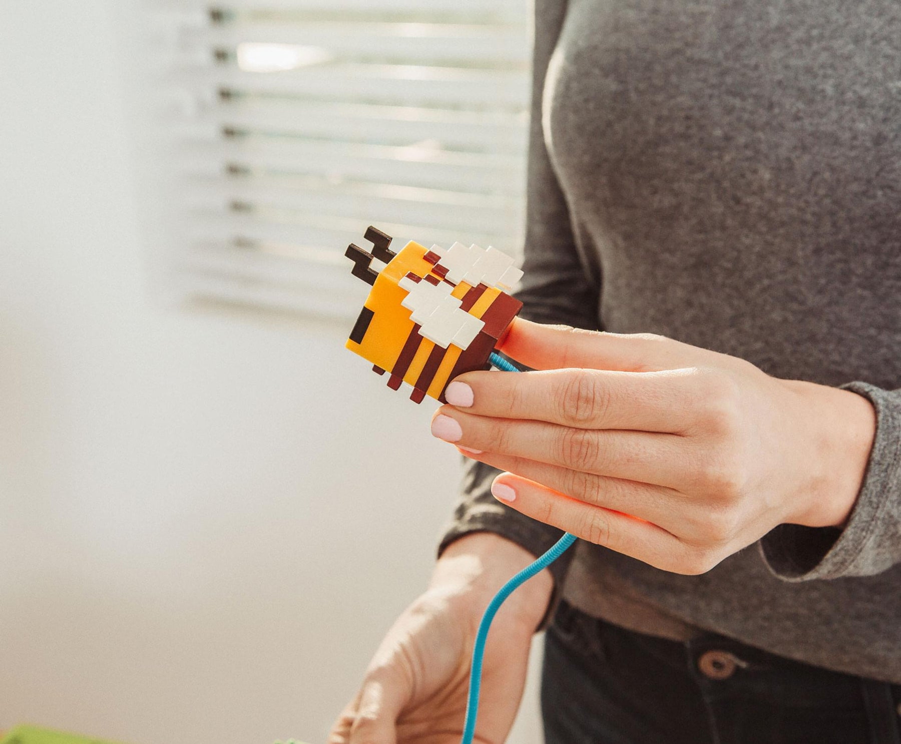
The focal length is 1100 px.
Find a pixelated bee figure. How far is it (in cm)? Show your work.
Location: (431, 311)
Endpoints: (350, 338), (521, 277)
Apparent size = √((521 - 350)² + (338 - 277)²) = 182 px
Actual size ≈ 6.8 cm
Depth = focal length × actual size / apparent size = 1100 × 6.8 / 182 = 41.1 cm
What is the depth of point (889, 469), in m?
0.43
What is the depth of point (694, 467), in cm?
39.0
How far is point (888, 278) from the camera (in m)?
0.50
